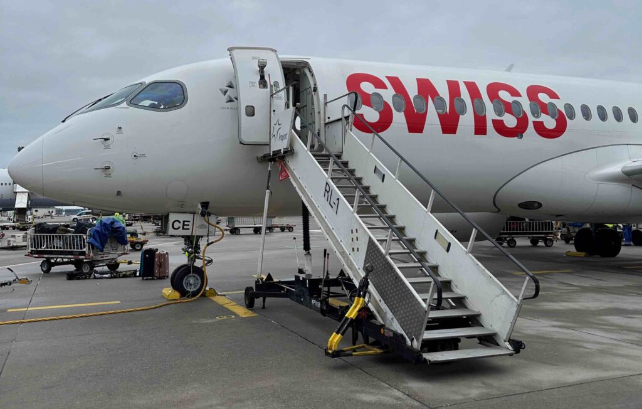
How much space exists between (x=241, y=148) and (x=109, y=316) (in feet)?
11.0

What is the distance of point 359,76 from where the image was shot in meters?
9.60

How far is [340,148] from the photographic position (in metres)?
8.27

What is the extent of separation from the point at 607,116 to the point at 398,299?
9.10 metres

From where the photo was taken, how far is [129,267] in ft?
52.1

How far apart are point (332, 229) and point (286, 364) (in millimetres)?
1863

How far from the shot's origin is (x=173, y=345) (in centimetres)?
625

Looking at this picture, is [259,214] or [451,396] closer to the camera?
[451,396]

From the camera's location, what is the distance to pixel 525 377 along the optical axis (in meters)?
5.00

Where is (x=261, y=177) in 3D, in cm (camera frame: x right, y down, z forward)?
(-100, -45, 891)

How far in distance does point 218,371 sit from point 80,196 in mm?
4441

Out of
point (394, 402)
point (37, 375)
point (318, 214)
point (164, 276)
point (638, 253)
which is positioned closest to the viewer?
point (394, 402)

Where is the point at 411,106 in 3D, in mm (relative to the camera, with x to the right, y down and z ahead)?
(1675, -1802, 9727)

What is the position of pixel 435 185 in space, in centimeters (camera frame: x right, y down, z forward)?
(218, -35, 1002)

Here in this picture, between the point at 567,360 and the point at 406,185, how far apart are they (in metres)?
4.81

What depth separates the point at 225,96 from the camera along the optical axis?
8.80 meters

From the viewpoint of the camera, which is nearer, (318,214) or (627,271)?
(318,214)

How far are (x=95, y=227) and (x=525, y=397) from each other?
41.1ft

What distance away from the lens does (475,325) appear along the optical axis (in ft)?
18.5

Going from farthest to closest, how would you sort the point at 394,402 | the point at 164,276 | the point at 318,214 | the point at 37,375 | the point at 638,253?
1. the point at 638,253
2. the point at 164,276
3. the point at 318,214
4. the point at 37,375
5. the point at 394,402

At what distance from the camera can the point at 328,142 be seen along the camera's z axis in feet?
28.5

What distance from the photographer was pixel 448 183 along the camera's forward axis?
1011 cm

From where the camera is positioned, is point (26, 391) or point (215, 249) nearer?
point (26, 391)
